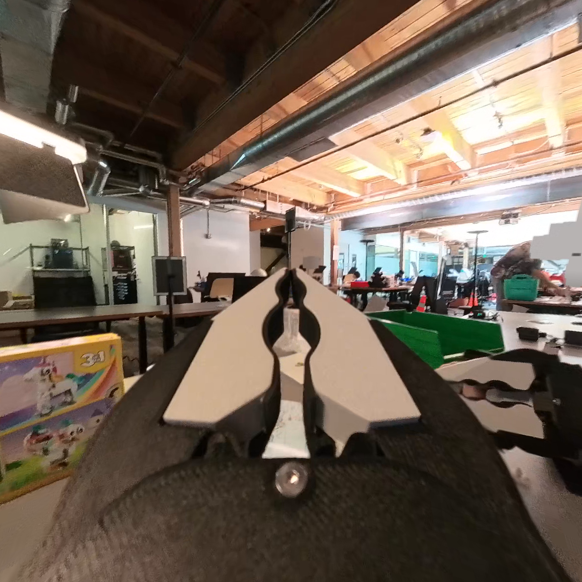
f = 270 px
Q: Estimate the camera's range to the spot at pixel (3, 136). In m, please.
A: 0.33 m
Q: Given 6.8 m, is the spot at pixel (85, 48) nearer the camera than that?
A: yes
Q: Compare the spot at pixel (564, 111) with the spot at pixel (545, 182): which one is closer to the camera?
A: the spot at pixel (564, 111)
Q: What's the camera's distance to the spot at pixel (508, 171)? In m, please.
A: 4.86 m
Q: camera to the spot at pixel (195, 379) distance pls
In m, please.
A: 0.07 m
